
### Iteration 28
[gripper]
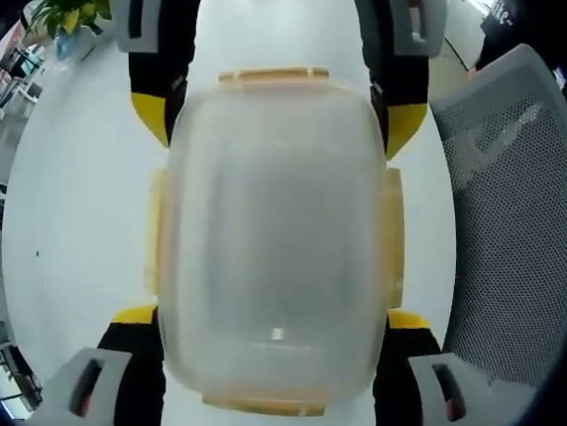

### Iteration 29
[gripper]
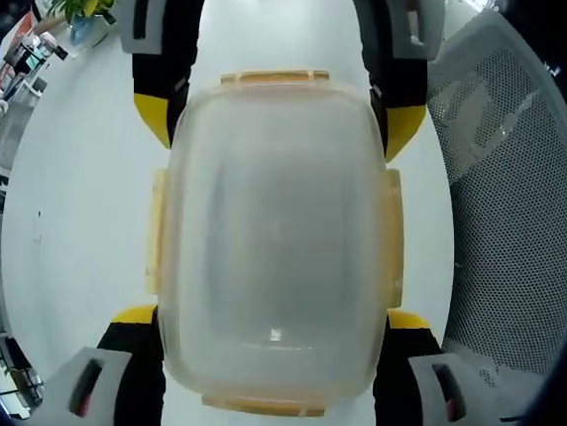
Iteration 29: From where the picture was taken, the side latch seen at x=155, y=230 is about 9.4 cm away.
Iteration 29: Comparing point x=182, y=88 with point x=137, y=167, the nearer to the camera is point x=182, y=88.
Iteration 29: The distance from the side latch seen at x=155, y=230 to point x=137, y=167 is 12.7 cm.
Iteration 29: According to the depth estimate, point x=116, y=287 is 15.2 cm from the camera.
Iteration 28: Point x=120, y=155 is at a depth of 17.6 cm.
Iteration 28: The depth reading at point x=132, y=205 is 16.6 cm.
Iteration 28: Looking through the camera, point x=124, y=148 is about 17.7 cm away.
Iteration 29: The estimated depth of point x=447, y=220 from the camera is 15.3 cm.
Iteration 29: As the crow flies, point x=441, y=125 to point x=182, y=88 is 27.7 cm.
